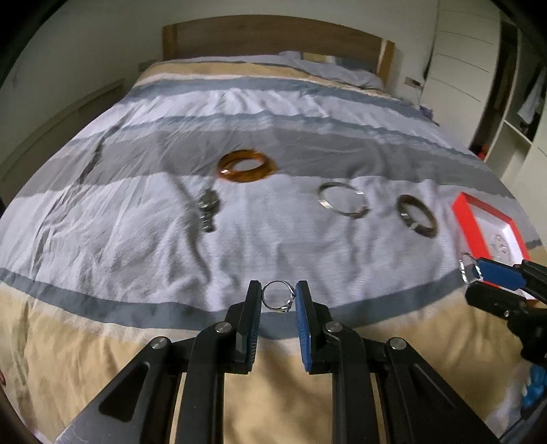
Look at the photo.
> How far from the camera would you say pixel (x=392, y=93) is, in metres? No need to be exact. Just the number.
1.43
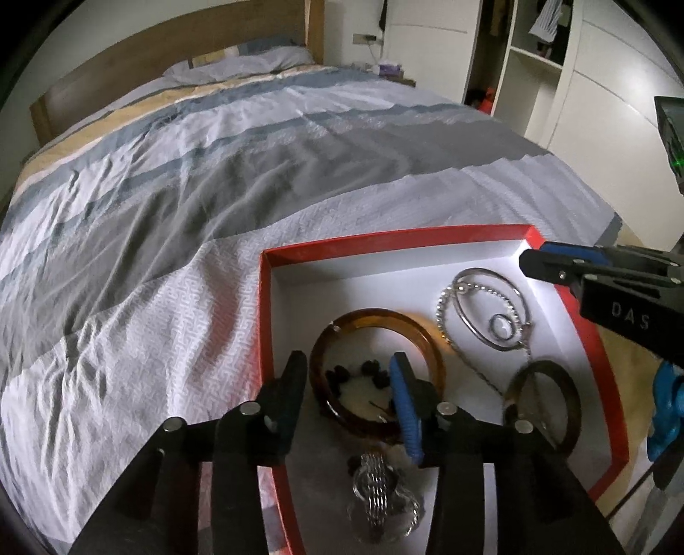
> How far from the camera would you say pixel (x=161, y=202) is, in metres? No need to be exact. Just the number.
0.23
